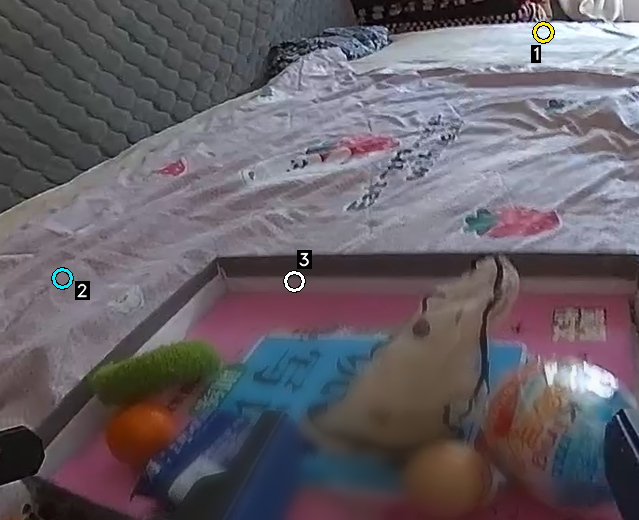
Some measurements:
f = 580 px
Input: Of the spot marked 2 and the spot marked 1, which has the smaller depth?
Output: The spot marked 2.
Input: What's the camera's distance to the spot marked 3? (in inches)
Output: Roughly 16 inches.
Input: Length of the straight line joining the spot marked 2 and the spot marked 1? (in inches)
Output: Roughly 53 inches.
